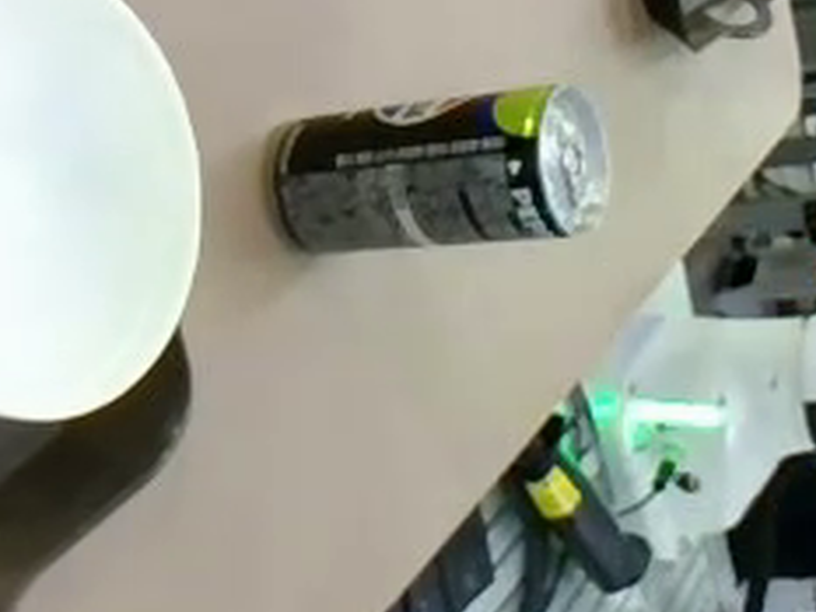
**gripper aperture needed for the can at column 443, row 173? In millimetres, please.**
49 mm.

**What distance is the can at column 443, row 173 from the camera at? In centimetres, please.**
41.3 cm.

